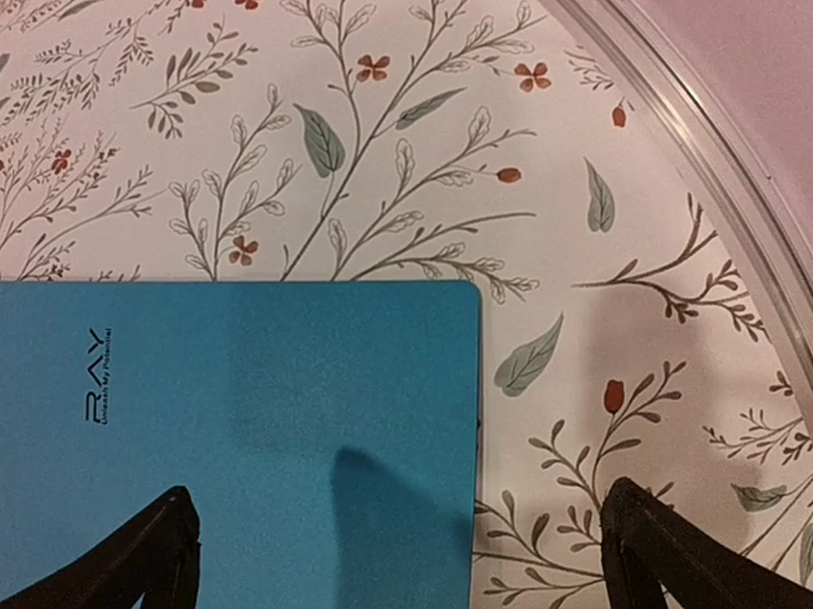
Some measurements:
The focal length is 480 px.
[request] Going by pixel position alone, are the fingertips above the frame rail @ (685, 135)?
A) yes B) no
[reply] B
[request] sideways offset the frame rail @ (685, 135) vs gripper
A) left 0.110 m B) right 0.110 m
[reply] B
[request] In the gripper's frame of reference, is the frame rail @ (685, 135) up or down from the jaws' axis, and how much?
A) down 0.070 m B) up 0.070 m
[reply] B
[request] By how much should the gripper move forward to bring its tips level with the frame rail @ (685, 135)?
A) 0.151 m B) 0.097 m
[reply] B
